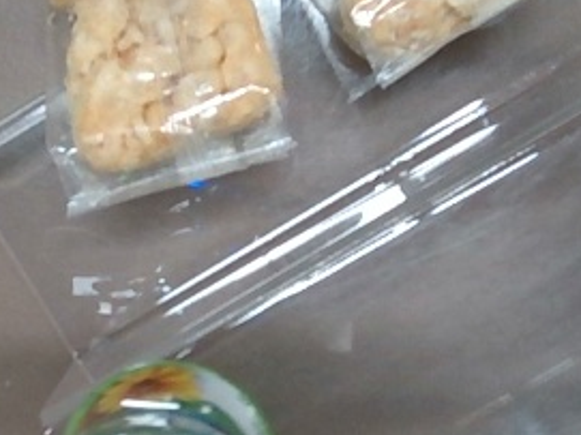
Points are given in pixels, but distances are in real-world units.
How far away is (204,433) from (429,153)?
0.534 ft

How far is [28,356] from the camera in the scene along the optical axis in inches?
11.04

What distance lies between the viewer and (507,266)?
11.34 inches

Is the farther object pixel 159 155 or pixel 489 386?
pixel 489 386

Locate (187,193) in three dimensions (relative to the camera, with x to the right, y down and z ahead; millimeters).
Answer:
(-36, -8, 283)

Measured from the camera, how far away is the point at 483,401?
0.952 ft

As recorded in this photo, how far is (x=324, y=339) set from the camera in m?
0.284

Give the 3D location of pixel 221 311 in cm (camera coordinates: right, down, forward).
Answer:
(-2.4, 3.3, 28.3)

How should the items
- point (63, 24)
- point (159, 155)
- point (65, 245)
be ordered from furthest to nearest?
point (65, 245) > point (63, 24) > point (159, 155)

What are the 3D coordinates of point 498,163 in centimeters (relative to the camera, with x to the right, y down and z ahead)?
(6.8, -1.7, 28.6)

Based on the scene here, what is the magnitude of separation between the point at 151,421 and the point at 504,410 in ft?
0.583

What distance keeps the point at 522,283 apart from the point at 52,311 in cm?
16.1

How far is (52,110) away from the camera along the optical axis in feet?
0.777

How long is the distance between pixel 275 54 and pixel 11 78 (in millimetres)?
102

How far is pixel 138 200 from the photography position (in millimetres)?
282

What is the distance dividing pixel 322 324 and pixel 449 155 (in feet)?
0.232

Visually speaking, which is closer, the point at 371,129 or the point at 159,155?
the point at 159,155

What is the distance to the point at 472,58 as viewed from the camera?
0.286m

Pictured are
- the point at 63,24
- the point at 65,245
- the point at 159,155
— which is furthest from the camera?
the point at 65,245

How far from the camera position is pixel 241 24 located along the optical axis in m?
0.230

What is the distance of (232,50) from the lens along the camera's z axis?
0.228m

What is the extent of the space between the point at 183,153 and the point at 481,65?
0.114 meters

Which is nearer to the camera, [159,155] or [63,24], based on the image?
[159,155]
